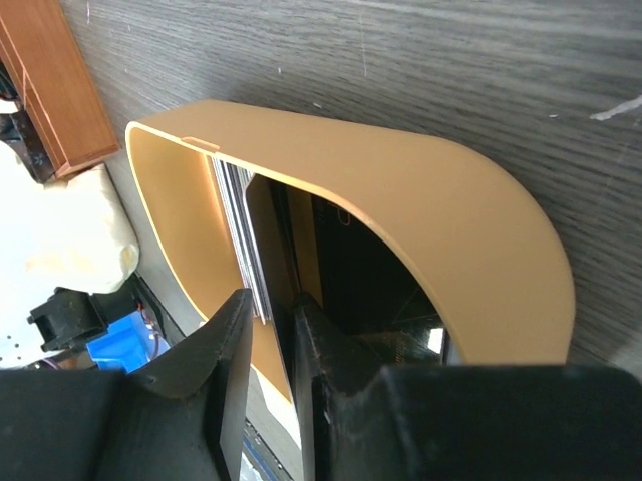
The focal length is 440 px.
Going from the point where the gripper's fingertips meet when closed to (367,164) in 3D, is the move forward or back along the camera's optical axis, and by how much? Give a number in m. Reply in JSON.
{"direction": "back", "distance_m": 0.051}

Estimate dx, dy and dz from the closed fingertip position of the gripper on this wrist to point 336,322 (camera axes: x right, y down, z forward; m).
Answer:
(0.023, 0.009, 0.008)

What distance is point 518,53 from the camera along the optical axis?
0.297 feet

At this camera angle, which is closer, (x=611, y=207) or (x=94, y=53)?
(x=611, y=207)

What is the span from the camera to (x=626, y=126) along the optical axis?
0.082 m

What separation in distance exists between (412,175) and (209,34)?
134 millimetres

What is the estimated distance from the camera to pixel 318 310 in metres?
0.120

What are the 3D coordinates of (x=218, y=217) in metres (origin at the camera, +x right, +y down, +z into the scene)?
(-0.057, -0.012, 0.236)

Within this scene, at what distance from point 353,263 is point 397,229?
6.3 cm

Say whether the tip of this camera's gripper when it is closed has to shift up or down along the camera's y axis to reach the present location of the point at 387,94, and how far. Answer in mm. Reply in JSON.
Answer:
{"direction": "up", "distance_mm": 60}

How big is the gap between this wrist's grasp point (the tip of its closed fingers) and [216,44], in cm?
11.0

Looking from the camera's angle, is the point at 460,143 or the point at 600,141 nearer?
the point at 600,141

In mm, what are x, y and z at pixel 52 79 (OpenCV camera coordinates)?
(-229, -138, 350)

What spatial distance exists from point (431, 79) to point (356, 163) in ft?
0.101

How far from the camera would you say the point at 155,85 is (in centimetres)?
25.4

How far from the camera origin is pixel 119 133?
369mm

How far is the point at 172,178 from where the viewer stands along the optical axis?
0.215 m

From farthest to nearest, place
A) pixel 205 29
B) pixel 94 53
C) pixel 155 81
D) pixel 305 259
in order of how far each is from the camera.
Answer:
pixel 94 53 → pixel 155 81 → pixel 205 29 → pixel 305 259

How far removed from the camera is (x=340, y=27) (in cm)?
12.3

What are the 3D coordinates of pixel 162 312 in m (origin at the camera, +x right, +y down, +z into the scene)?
(-0.230, 0.104, 0.606)

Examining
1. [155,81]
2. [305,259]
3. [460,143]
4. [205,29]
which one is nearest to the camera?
[460,143]

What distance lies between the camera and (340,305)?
0.152 m

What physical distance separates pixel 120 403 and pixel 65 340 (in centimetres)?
66.6

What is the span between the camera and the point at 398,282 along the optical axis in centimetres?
12.7

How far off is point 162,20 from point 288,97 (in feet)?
0.341

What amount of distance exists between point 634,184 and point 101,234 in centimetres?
52.3

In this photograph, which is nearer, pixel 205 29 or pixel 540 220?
pixel 540 220
